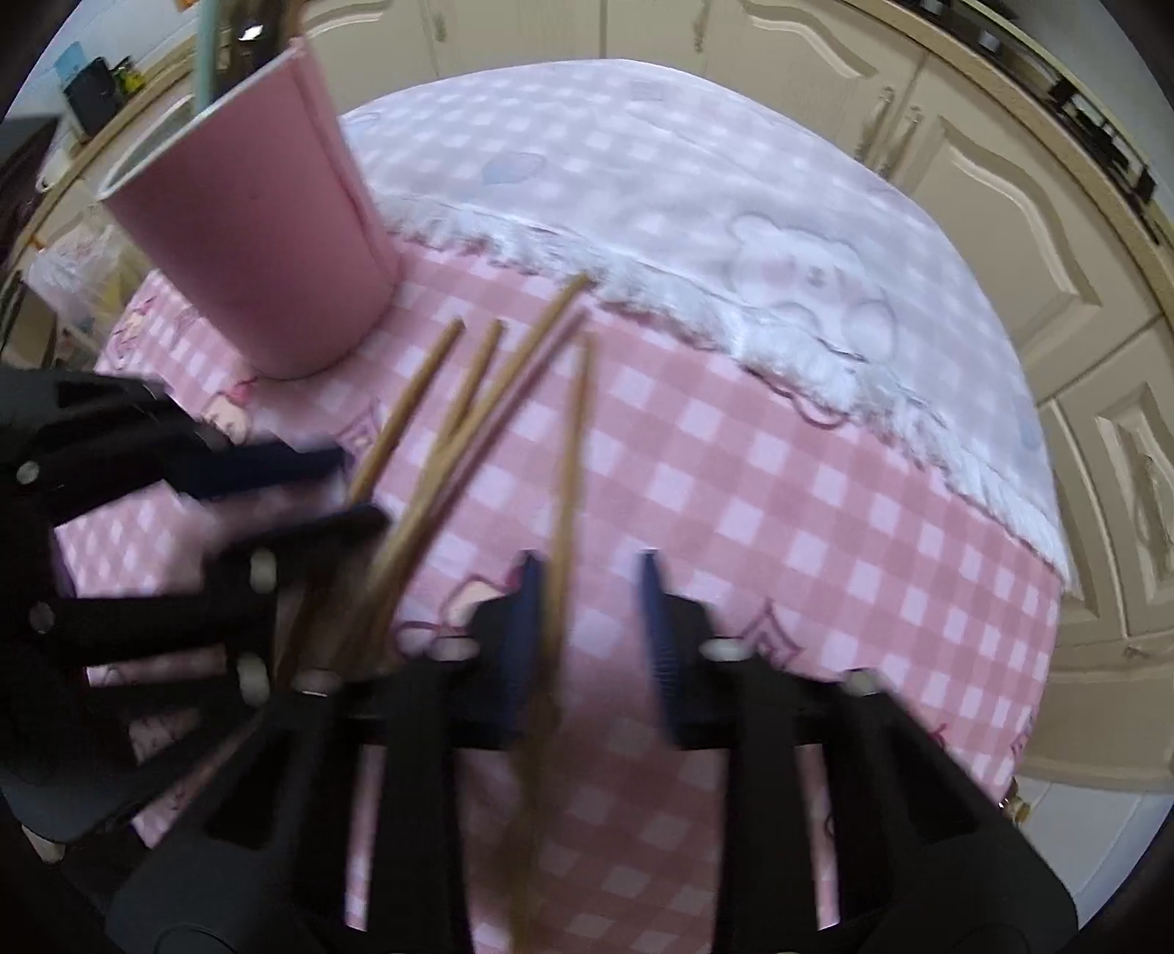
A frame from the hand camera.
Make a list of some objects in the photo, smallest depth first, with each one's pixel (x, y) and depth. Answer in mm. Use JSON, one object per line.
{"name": "wooden chopstick", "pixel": [524, 837], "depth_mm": 99}
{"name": "wooden chopstick", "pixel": [377, 603], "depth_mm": 122}
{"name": "pink checkered tablecloth", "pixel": [812, 539], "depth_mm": 129}

